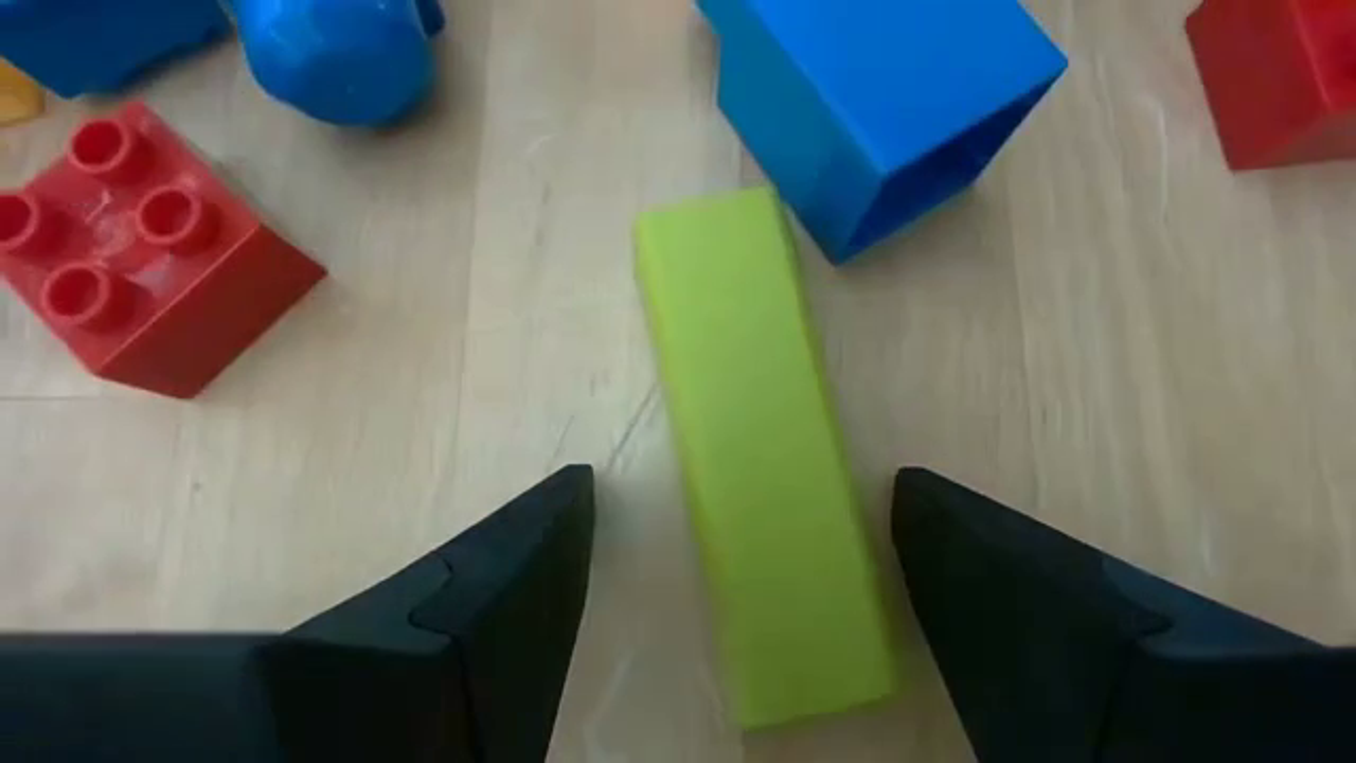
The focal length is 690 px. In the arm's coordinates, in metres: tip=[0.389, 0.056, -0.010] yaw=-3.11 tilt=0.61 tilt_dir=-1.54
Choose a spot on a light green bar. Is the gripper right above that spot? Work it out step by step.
Light green bar: at (765, 467)
Going straight down, the gripper lands at: (747, 508)
Gap right in the image ≈ 0.001 m
Gap up in the image ≈ 0.004 m
Image right, in the arm's axes = (cos(yaw), sin(yaw)) = (cos(-3.11), sin(-3.11)) = (-1.000, -0.032)
Image up, in the arm's axes = (-sin(yaw), cos(yaw)) = (0.032, -1.000)
Move = gap right * image right + gap up * image up = 0.001 * (-1.000, -0.032) + 0.004 * (0.032, -1.000) = (-0.001, -0.004) m
New position = tip + move = (0.389, 0.056) + (-0.001, -0.004) = (0.388, 0.052) m
Distance to move = sqrt((-0.001)^2 + (-0.004)^2) = 0.004 m
Lined up (within 0.02 m)? 0.004 < 0.02, so yes
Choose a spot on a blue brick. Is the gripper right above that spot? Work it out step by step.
Blue brick: at (880, 96)
Going straight down, the gripper lands at: (747, 508)
Gap right in the image ≈ 0.016 m
Gap up in the image ≈ 0.051 m
Image right, in the arm's axes = (cos(yaw), sin(yaw)) = (cos(-3.11), sin(-3.11)) = (-1.000, -0.032)
Image up, in the arm's axes = (-sin(yaw), cos(yaw)) = (0.032, -1.000)
Move = gap right * image right + gap up * image up = 0.016 * (-1.000, -0.032) + 0.051 * (0.032, -1.000) = (-0.014, -0.052) m
New position = tip + move = (0.389, 0.056) + (-0.014, -0.052) = (0.375, 0.004) m
Distance to move = sqrt((-0.014)^2 + (-0.052)^2) = 0.054 m
Lined up (within 0.02 m)? 0.054 >= 0.02, so no
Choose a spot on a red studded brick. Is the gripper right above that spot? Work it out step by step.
Red studded brick: at (147, 253)
Going straight down, the gripper lands at: (747, 508)
Gap right in the image ≈ -0.088 m
Gap up in the image ≈ 0.034 m
Image right, in the arm's axes = (cos(yaw), sin(yaw)) = (cos(-3.11), sin(-3.11)) = (-1.000, -0.032)
Image up, in the arm's axes = (-sin(yaw), cos(yaw)) = (0.032, -1.000)
Move = gap right * image right + gap up * image up = -0.088 * (-1.000, -0.032) + 0.034 * (0.032, -1.000) = (0.089, -0.031) m
New position = tip + move = (0.389, 0.056) + (0.089, -0.031) = (0.478, 0.025) m
Distance to move = sqrt(0.089^2 + (-0.031)^2) = 0.094 m
Lined up (within 0.02 m)? 0.094 >= 0.02, so no
